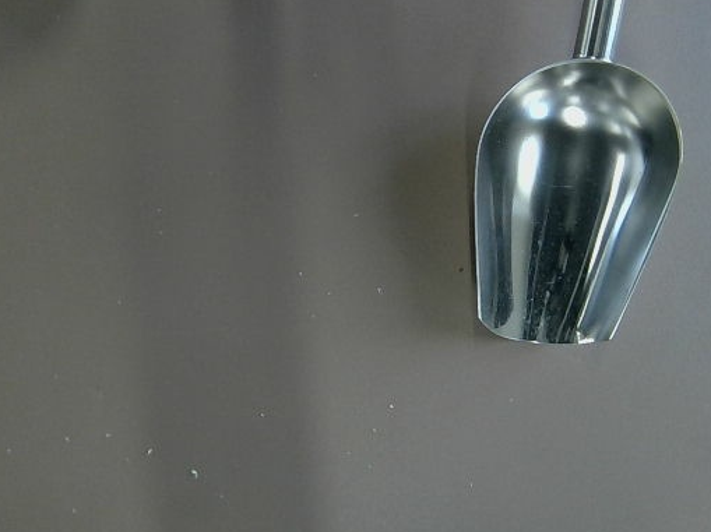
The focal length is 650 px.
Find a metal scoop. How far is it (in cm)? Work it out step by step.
Location: (578, 147)
Edges: (506, 95), (679, 145)
Size in pixels = sqrt((679 - 506)^2 + (145 - 95)^2) = 180 px
Physical size ≈ 8.5 cm
Distance = focal length * physical size / size in pixels = 650 * 8.5 / 180 = 30.7 cm
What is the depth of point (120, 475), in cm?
35.2
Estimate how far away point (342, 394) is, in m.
0.351
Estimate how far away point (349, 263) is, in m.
0.348
